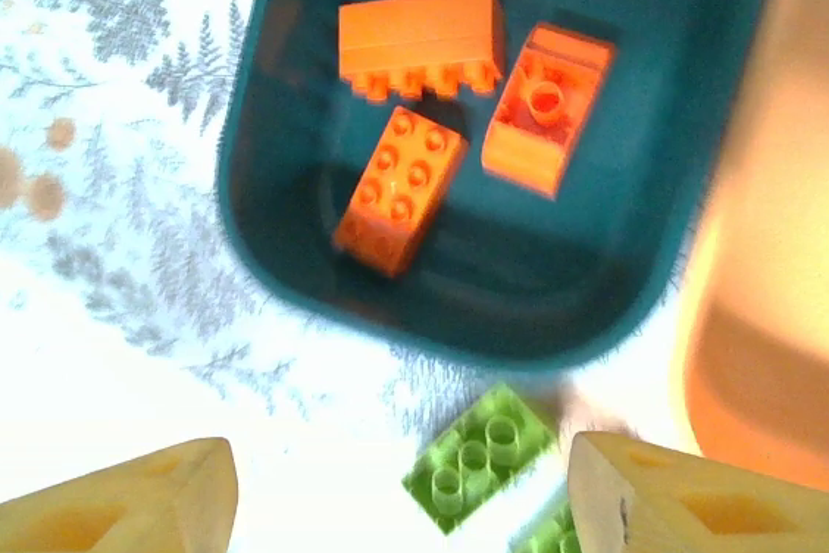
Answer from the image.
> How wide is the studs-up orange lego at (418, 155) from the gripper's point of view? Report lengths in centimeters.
3.4
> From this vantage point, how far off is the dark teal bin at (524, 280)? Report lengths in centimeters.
24.2
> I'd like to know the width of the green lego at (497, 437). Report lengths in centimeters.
3.0
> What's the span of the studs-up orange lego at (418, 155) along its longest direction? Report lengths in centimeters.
6.6
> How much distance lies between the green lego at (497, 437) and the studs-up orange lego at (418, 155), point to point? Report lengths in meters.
0.119
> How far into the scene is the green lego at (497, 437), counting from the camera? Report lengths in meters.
0.229
